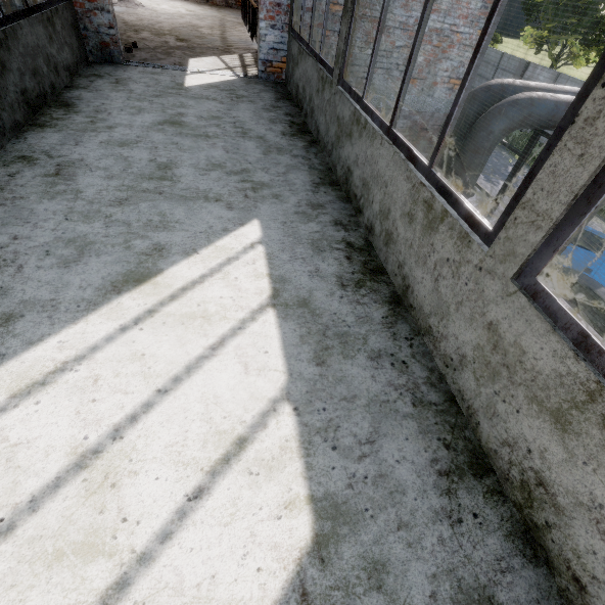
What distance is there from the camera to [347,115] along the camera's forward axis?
11.1 ft

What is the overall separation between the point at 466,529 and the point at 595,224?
18.5 meters

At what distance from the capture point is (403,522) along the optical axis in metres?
1.51

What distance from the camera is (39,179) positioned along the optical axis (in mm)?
3041

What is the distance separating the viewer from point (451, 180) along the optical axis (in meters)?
6.54

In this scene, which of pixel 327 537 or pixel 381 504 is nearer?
pixel 327 537

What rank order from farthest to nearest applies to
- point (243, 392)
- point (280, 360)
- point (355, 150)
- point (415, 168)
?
point (355, 150) → point (415, 168) → point (280, 360) → point (243, 392)

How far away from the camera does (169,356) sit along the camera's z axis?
195 centimetres

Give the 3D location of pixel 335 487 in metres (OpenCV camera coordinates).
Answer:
(0.16, 0.88, 1.58)

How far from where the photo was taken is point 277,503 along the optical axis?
1506 mm

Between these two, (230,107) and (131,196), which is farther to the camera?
(230,107)

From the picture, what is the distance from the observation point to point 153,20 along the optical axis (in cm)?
896

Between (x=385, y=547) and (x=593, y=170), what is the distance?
1.72 m

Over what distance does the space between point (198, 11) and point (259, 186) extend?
12.1 m

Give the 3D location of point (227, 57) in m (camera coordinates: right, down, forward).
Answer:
(-1.65, -5.41, 7.16)

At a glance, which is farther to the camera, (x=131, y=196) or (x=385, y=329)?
(x=131, y=196)

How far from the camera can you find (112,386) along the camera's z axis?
1788 mm

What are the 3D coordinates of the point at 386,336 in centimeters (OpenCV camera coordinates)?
(59, 24, 225)

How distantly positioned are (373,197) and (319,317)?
1.32 meters

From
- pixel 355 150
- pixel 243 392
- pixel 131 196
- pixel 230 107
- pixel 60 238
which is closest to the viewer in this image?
pixel 243 392

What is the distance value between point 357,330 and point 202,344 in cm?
102

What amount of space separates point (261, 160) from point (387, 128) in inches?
68.8

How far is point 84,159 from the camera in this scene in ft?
11.1
